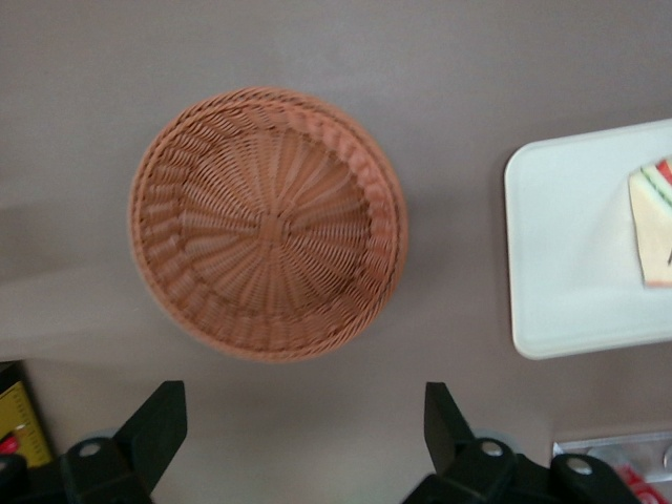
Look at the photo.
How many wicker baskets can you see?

You can see one wicker basket.

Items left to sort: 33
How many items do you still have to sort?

33 items

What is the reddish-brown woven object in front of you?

It is a wicker basket.

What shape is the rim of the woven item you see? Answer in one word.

Round

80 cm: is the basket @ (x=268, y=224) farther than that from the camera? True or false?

False.

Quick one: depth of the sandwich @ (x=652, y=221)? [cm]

46.7

